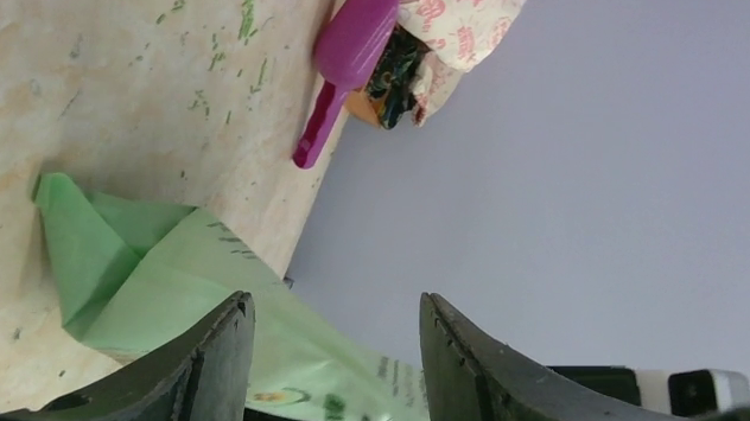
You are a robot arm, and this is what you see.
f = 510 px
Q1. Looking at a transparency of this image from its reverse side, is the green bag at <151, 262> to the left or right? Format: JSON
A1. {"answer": "right"}

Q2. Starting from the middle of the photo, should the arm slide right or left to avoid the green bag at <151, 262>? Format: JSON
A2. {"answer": "right"}

